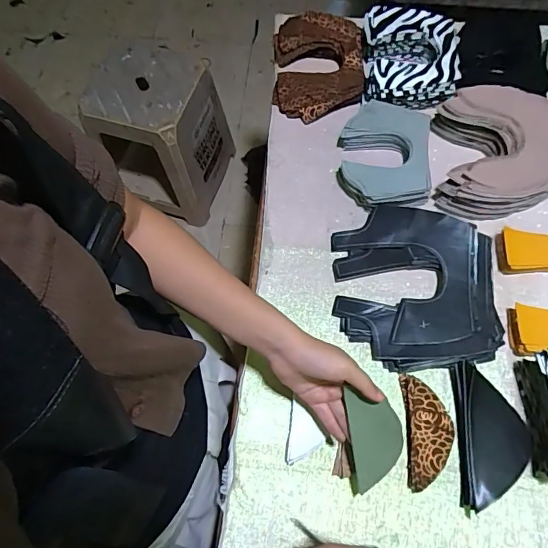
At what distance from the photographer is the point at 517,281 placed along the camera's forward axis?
570mm

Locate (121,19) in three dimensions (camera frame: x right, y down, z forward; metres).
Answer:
(-0.591, -0.989, 1.702)

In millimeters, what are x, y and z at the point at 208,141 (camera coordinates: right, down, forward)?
(-188, -378, 1256)

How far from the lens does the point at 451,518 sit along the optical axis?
1.518ft

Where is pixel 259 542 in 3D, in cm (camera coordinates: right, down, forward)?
(-1.5, 28.3, 46.3)

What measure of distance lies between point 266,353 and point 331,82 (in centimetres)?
44.0

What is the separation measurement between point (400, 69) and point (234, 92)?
3.461ft

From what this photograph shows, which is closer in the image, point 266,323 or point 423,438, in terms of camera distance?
point 266,323

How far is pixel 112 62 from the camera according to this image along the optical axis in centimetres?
115.8

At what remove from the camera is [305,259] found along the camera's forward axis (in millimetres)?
584

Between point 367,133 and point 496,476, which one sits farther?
point 367,133

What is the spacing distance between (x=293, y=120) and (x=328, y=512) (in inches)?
20.81

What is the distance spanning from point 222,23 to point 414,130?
1.45m

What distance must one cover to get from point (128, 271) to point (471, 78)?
0.56 metres

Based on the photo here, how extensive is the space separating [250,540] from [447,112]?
1.949 ft

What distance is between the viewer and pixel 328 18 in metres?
0.68

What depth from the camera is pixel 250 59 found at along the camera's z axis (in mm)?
1632

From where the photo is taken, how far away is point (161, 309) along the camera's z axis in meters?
0.41

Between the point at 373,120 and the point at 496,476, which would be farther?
the point at 373,120

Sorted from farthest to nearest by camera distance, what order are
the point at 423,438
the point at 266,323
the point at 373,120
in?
the point at 373,120 → the point at 423,438 → the point at 266,323

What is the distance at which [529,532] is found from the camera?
45.6 cm

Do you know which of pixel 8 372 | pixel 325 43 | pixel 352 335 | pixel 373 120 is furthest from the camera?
pixel 325 43

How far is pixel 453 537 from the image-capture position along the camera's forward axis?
0.46 metres
